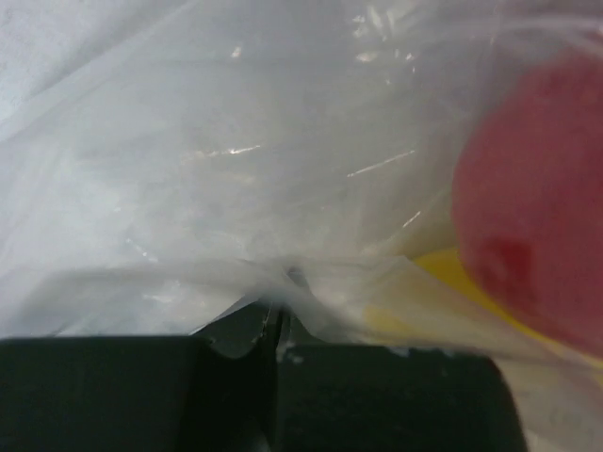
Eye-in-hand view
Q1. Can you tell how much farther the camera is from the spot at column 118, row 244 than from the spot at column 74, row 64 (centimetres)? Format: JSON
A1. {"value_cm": 6.7}

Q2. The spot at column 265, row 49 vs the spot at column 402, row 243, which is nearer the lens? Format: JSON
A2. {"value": "spot at column 265, row 49"}

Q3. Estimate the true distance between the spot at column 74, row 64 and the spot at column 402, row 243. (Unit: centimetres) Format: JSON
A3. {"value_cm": 12.5}

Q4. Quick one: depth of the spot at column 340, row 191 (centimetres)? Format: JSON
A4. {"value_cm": 13.7}

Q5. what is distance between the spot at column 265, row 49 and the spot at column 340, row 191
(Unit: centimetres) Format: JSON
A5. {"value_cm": 5.7}

